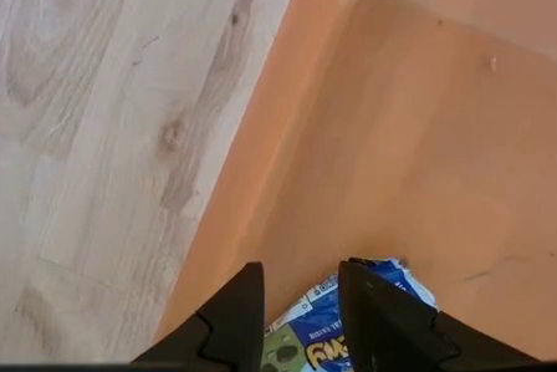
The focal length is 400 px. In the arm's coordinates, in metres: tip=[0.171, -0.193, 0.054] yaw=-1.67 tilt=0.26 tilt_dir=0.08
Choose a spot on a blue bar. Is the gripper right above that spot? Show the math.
Blue bar: at (322, 344)
Going straight down, the gripper lands at: (291, 232)
Gap right in the picture ≈ 0.012 m
Gap up in the picture ≈ -0.040 m
Picture right, in the arm's axes = (cos(yaw), sin(yaw)) = (cos(-1.67), sin(-1.67)) = (-0.099, -0.995)
Picture up, in the arm's axes = (-sin(yaw), cos(yaw)) = (0.995, -0.099)
Move = gap right × picture right + gap up × picture up = 0.012 × (-0.099, -0.995) + (-0.040) × (0.995, -0.099) = (-0.041, -0.008) m
Goal = tip + move = (0.171, -0.193) + (-0.041, -0.008) = (0.130, -0.201) m
Length of the move = √((-0.041)² + (-0.008)²) = 0.042 m
Lined up (within 0.02 m)? 0.042 ≥ 0.02, so no
